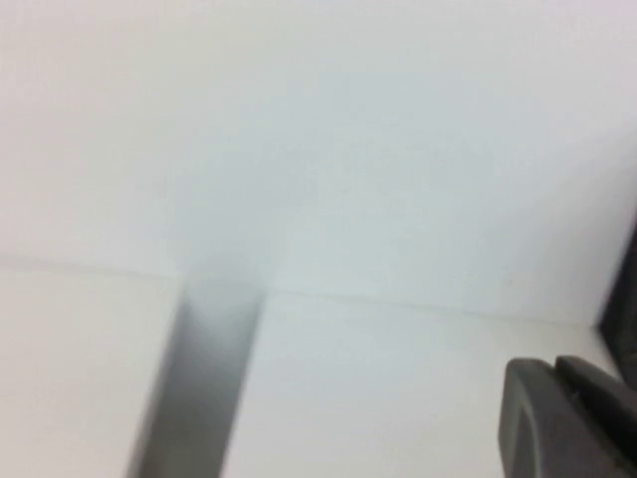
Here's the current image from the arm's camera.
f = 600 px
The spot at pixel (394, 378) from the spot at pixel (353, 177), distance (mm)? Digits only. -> 204
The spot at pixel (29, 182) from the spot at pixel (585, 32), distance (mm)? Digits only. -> 557
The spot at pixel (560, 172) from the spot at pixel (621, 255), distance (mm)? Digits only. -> 124
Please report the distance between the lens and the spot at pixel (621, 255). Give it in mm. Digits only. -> 632
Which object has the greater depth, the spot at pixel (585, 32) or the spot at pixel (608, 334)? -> spot at pixel (608, 334)
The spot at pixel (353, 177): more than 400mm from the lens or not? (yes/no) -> yes
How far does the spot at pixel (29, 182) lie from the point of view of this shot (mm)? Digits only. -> 638
